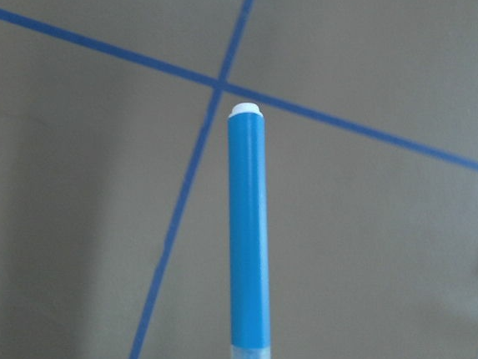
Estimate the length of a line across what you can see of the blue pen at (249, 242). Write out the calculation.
Real size ≈ 1.4 cm
Endpoints: (229, 244), (267, 242)
Size in the image = √((267 - 229)² + (244 - 242)²) = 38 px
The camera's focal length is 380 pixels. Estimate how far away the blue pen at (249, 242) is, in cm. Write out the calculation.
Distance from the camera = focal length × real size / size in the image = 380 × 1.4 / 38 = 14.0 cm
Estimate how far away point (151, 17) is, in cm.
39.5
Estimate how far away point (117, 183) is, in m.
0.40
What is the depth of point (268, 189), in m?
0.42
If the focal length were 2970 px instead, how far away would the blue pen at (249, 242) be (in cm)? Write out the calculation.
Distance from the camera = focal length × real size / size in the image = 2970 × 1.4 / 38 = 109.4 cm
